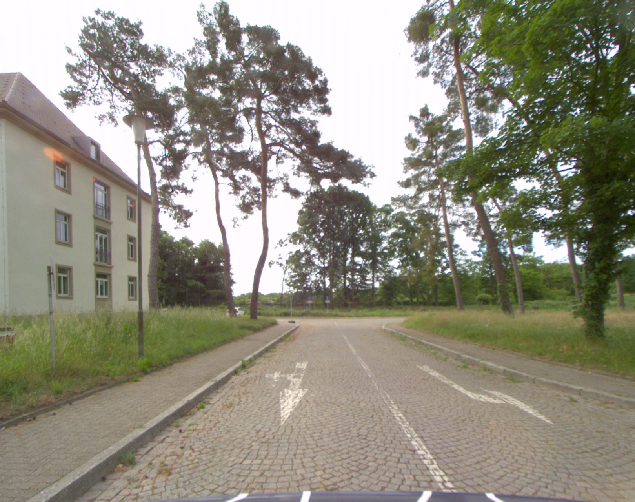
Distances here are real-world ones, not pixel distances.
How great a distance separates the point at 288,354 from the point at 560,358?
25.5 ft

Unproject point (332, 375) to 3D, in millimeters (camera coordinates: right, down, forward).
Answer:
(331, 2860, 7892)

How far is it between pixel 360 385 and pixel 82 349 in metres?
5.74

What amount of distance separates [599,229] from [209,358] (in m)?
10.8

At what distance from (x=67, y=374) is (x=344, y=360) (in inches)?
279

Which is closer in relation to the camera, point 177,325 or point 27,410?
point 27,410

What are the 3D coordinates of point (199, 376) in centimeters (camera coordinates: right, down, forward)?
(-260, 275, 743)

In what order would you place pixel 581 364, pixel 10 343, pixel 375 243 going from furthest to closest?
pixel 375 243 → pixel 581 364 → pixel 10 343

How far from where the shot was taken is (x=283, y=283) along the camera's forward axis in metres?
77.3

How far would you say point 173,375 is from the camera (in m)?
7.54

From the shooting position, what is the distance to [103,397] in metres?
5.58

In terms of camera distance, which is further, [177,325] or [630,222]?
[177,325]

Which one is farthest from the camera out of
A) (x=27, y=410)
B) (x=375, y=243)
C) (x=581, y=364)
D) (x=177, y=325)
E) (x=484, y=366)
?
(x=375, y=243)

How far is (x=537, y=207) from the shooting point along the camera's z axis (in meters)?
10.6

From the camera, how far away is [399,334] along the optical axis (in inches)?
733

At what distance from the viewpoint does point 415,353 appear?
12397 millimetres

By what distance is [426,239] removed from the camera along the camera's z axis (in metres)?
39.7

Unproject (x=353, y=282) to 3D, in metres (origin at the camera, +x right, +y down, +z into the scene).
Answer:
(7.97, 7.15, 80.05)

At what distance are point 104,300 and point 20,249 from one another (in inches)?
311

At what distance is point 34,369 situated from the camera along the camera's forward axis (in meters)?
5.37

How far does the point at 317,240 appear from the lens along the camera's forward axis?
8042 cm

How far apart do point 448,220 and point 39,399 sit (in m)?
40.9

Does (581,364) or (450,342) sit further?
(450,342)
